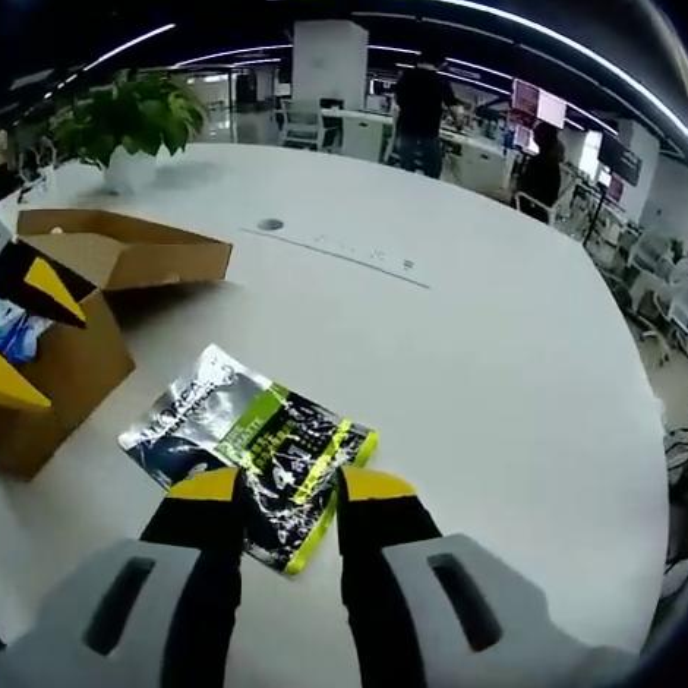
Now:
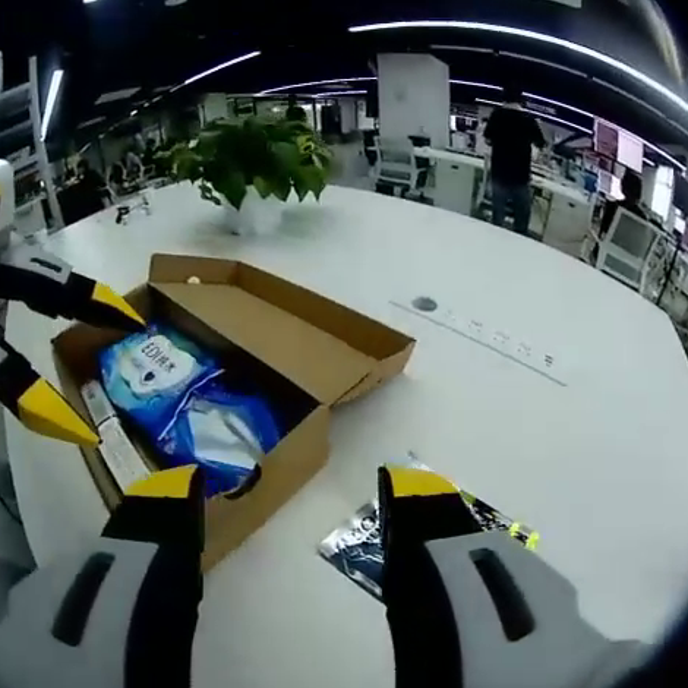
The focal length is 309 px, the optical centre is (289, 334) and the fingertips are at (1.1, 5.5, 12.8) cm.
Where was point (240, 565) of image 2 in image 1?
[57, 466]
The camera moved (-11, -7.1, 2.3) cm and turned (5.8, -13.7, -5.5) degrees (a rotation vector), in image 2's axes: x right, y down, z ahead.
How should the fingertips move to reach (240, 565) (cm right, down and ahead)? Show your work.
In image 1: (57, 466)
Lens distortion: too large to triangulate
Depth: about 18.8 cm
Right of the camera: about -3.8 cm
Down from the camera: about 18.0 cm
Offset = (right, down, depth) - fingertips = (-3.8, 18.0, 18.8) - (1.1, 5.5, 12.8) = (-4.9, 12.5, 6.0) cm
Between the fingers? no
